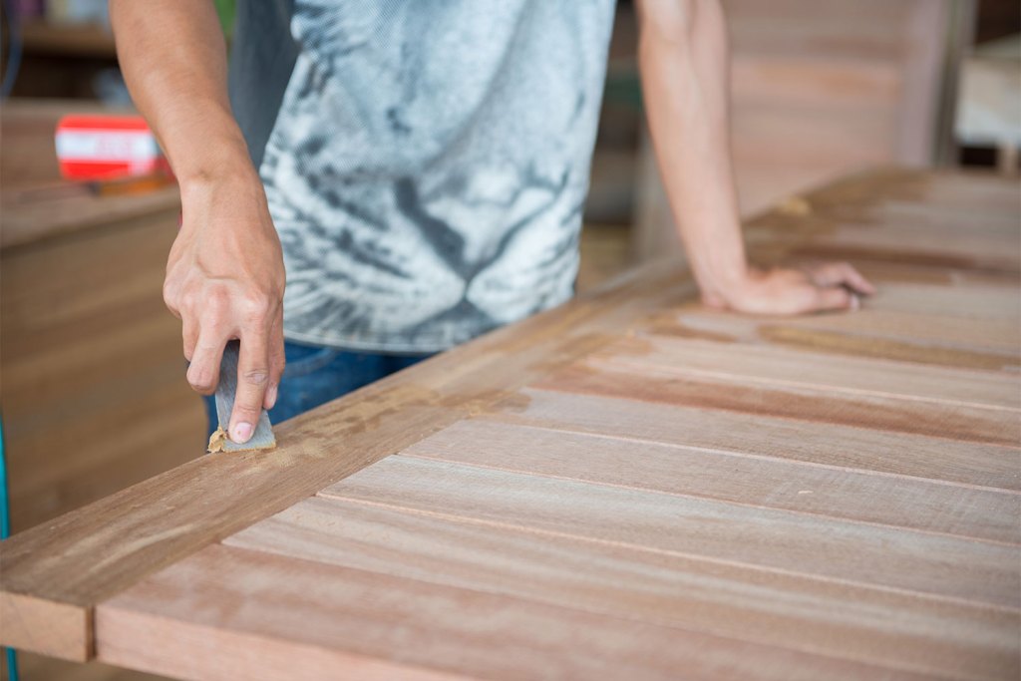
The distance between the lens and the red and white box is 6.8 feet.
